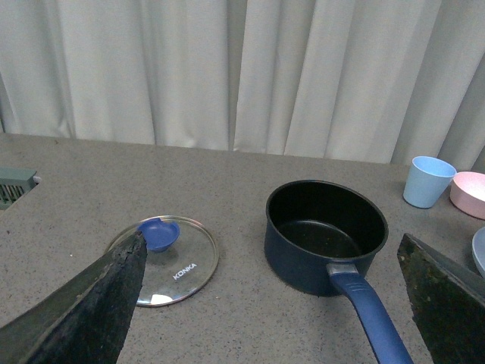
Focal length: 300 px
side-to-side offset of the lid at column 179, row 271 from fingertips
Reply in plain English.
3.9 inches to the left to line up with the lid at column 179, row 271.
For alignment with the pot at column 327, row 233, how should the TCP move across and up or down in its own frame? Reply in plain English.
The in-plane displacement from the gripper axis to the pot at column 327, row 233 amounts to 5.3 inches to the right and 10.0 inches down.
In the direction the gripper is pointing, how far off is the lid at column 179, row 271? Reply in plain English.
Something like 9.2 inches.
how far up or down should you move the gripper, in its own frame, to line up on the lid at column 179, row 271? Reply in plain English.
Offset is 9.9 inches down.
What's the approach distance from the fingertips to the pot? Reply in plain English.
12.7 inches ahead.
